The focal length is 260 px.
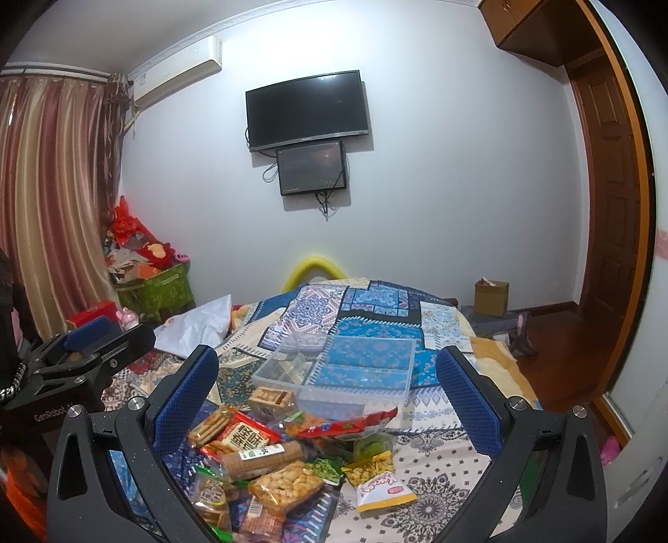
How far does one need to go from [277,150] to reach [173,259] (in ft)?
3.51

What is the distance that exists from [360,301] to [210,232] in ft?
4.44

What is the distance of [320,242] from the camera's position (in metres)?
1.58

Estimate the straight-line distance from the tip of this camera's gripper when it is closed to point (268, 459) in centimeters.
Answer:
24.2

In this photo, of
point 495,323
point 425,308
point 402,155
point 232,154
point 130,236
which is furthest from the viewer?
point 130,236

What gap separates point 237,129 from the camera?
4.676 ft

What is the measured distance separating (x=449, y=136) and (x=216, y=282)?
1852 millimetres

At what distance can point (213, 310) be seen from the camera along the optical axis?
1080mm

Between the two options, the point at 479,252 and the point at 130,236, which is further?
the point at 130,236

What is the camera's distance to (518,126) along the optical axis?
1.13 metres

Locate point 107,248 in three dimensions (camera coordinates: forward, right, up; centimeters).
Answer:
(148.2, -172.1, 22.7)

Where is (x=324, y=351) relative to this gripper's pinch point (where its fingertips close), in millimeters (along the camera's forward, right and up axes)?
(431, -5, -129)

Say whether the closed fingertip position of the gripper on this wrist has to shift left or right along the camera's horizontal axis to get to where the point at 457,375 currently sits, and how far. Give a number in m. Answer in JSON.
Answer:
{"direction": "right", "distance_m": 0.051}

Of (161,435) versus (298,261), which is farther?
(298,261)

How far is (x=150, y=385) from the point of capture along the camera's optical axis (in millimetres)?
649

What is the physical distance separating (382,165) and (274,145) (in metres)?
0.64

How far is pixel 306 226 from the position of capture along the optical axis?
1566 millimetres

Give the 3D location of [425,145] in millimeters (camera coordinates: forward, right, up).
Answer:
(1305, 583, 776)

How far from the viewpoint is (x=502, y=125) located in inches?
45.52

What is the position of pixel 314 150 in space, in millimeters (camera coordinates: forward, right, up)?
(1341, -67, 713)

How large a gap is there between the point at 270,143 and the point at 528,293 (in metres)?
2.03

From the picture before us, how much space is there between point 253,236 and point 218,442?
1.48 metres

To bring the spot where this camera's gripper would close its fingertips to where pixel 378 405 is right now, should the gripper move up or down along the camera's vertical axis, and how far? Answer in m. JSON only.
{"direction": "down", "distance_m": 0.150}

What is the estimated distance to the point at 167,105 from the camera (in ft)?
4.60

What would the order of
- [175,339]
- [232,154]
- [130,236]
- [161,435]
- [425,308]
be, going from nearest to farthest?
[161,435]
[425,308]
[175,339]
[232,154]
[130,236]

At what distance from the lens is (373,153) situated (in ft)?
4.49
